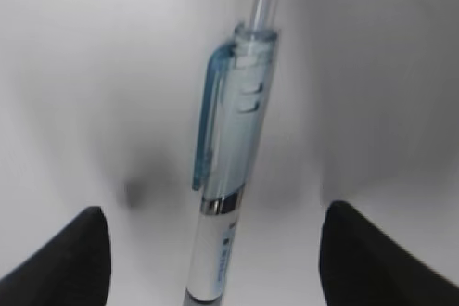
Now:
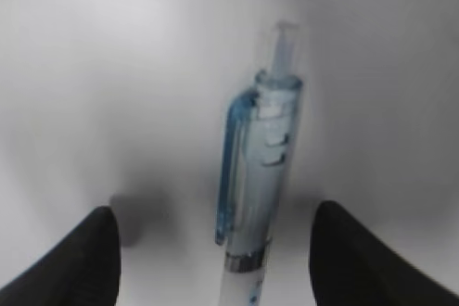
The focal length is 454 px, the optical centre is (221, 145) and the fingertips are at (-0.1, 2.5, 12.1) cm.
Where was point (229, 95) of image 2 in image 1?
[210, 45]
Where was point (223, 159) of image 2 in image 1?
[202, 109]
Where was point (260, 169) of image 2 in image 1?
[235, 116]
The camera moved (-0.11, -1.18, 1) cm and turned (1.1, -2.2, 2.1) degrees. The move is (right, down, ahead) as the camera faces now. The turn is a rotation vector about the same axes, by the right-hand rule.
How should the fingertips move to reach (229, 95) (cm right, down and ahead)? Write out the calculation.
In image 1: (210, 45)
Lens distortion: small
Without the rotation = (210, 45) rotated by (-1.1, 2.2, -2.1) degrees = (224, 54)
Shift in y = 54 - 95 = -41 px
Pixels from centre = 54 - 145 = -91 px
Depth = (focal length * move down - pixels from centre * move ahead) / shift = (454 * (-1.18) - (-91) * 1) / (-41) = (-535.72 - (-91)) / (-41) = -444.72 / (-41) = 10.8 cm
Right of the camera = (x - centre x) * depth / focal length = (229 - 221) * 10.8 / 454 = 0.2 cm
Down from the camera = (y - centre y) * depth / focal length = (95 - 145) * 10.8 / 454 = -1.2 cm
Offset = (right, down, depth) - fingertips = (0.2, -1.2, 10.8) - (-0.1, 2.5, 12.1) = (0.3, -3.7, -1.3) cm
Would the fingertips close on that exact spot? no
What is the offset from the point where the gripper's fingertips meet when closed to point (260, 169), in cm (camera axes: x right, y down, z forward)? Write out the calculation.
In image 1: (235, 116)
Lens distortion: small
Without the rotation = (235, 116) rotated by (-1.1, 2.2, -2.1) degrees = (252, 124)
Shift in y = 124 - 169 = -45 px
Pixels from centre = 124 - 145 = -21 px
Depth = (focal length * move down - pixels from centre * move ahead) / shift = (454 * (-1.18) - (-21) * 1) / (-45) = (-535.72 - (-21)) / (-45) = -514.72 / (-45) = 11.4 cm
Right of the camera = (x - centre x) * depth / focal length = (260 - 221) * 11.4 / 454 = 1.0 cm
Down from the camera = (y - centre y) * depth / focal length = (169 - 145) * 11.4 / 454 = 0.6 cm
Offset = (right, down, depth) - fingertips = (1.0, 0.6, 11.4) - (-0.1, 2.5, 12.1) = (1.1, -1.9, -0.7) cm
Would the fingertips close on that exact spot? no
